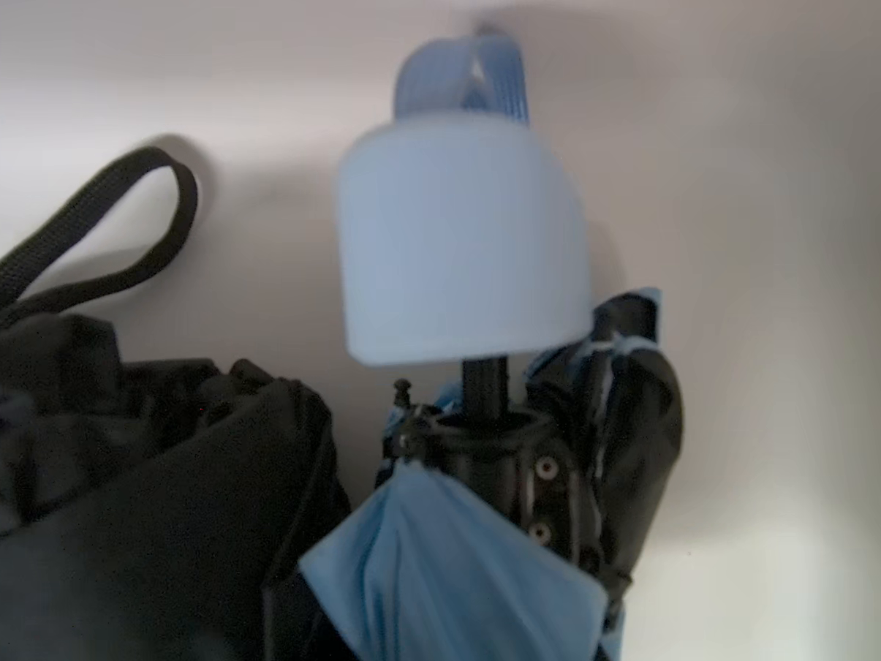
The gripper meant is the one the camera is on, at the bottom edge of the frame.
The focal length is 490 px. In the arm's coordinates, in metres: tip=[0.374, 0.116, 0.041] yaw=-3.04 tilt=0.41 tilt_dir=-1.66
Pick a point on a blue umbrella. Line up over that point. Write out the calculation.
Blue umbrella: pixel (452, 620)
Spot straight below the gripper: (475, 652)
Offset right in the picture ≈ -0.005 m
Offset up in the picture ≈ 0.021 m
Picture right, in the arm's axes = (cos(yaw), sin(yaw)) = (cos(-3.04), sin(-3.04)) = (-0.995, -0.101)
Picture up, in the arm's axes = (-sin(yaw), cos(yaw)) = (0.101, -0.995)
Move = offset right * picture right + offset up * picture up = -0.005 * (-0.995, -0.101) + 0.021 * (0.101, -0.995) = (0.007, -0.020) m
New position = tip + move = (0.374, 0.116) + (0.007, -0.020) = (0.381, 0.096) m
Distance to move = sqrt(0.007^2 + (-0.020)^2) = 0.021 m
Lined up to begin with (within 0.02 m)? 0.021 >= 0.02, so no
